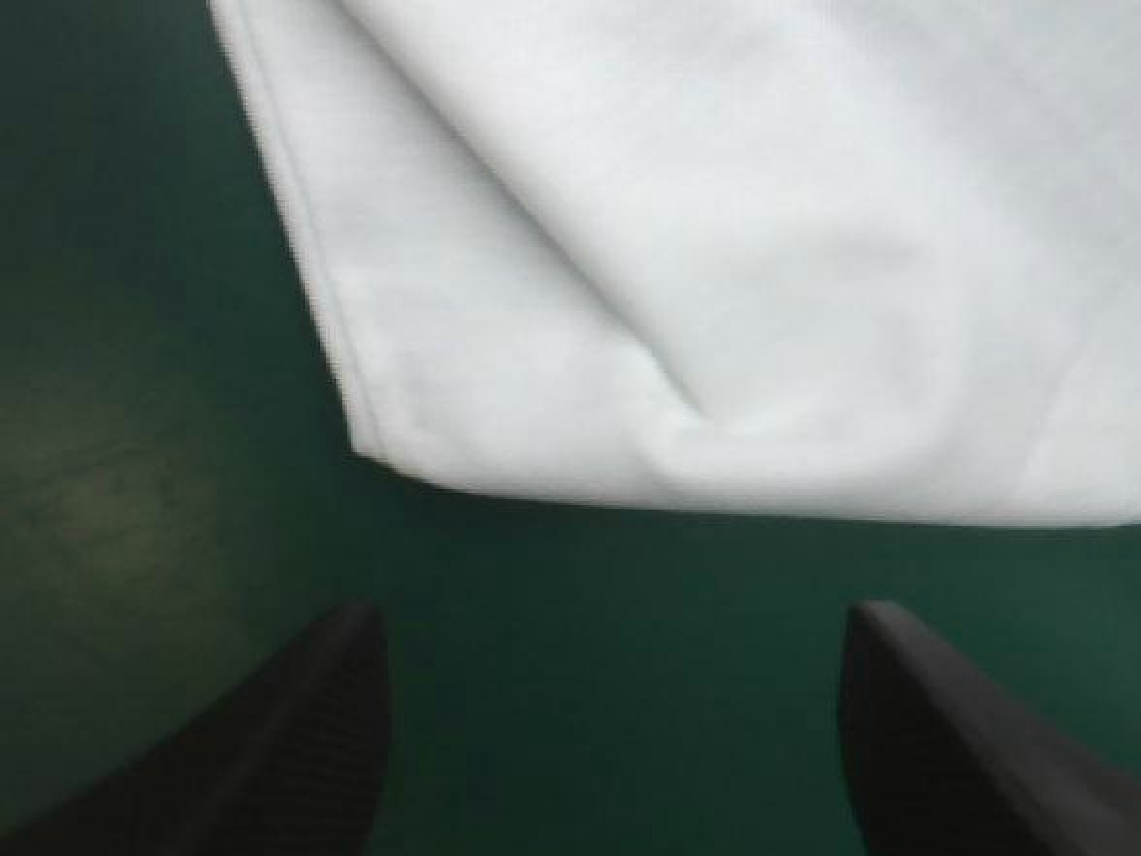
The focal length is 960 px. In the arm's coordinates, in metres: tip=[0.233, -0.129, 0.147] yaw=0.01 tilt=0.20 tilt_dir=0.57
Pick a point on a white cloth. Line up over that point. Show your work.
White cloth: at (895, 261)
Where the gripper would land: (566, 509)
Gap right in the picture ~ 0.063 m
Gap up in the picture ~ 0.042 m
Picture right, in the arm's axes = (cos(yaw), sin(yaw)) = (cos(0.01), sin(0.01)) = (1.000, 0.010)
Picture up, in the arm's axes = (-sin(yaw), cos(yaw)) = (-0.010, 1.000)
Move = gap right * picture right + gap up * picture up = 0.063 * (1.000, 0.010) + 0.042 * (-0.010, 1.000) = (0.063, 0.043) m
New position = tip + move = (0.233, -0.129) + (0.063, 0.043) = (0.296, -0.086) m
Length of the move = sqrt(0.063**2 + 0.043**2) = 0.076 m
Already lined up (within 0.02 m)? 0.076 >= 0.02, so no
